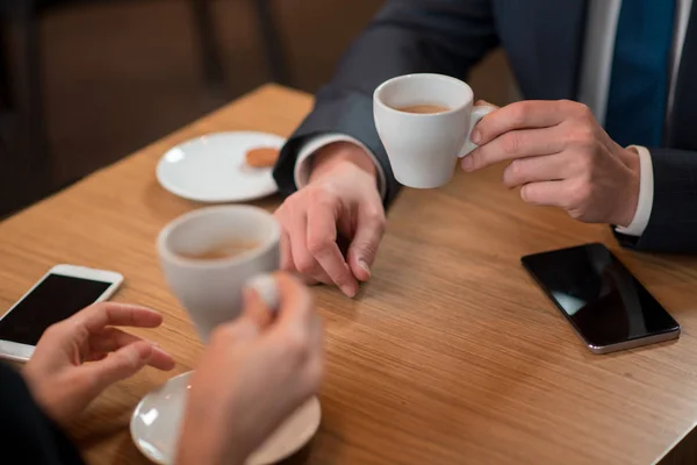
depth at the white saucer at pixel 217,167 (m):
1.285
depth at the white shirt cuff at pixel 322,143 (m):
1.211
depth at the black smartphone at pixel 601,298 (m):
1.070
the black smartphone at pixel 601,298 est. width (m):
0.068
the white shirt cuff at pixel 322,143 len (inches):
3.1
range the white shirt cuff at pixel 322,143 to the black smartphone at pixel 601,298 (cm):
30.6
